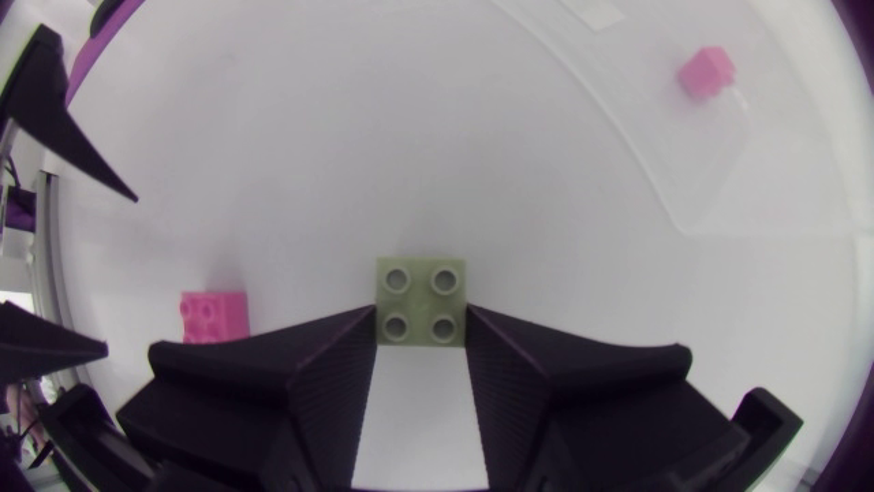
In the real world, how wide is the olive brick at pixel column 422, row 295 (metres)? 0.029
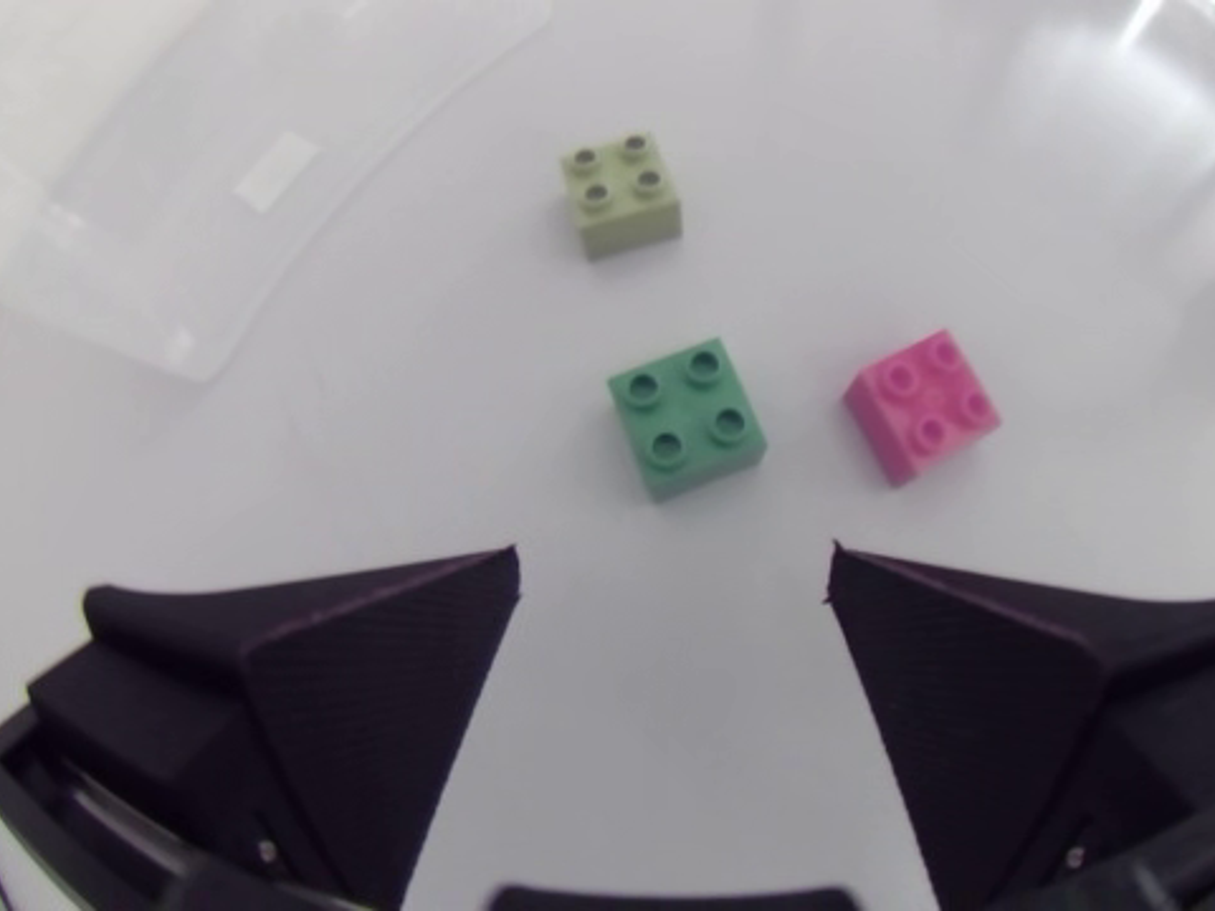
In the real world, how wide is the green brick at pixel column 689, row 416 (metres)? 0.031
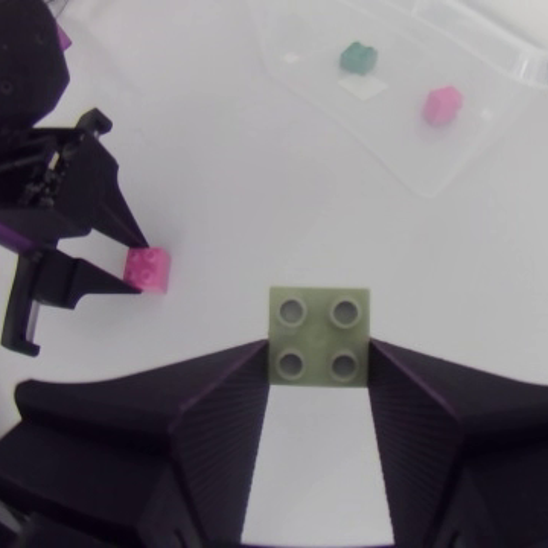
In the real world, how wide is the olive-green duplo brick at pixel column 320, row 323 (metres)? 0.030
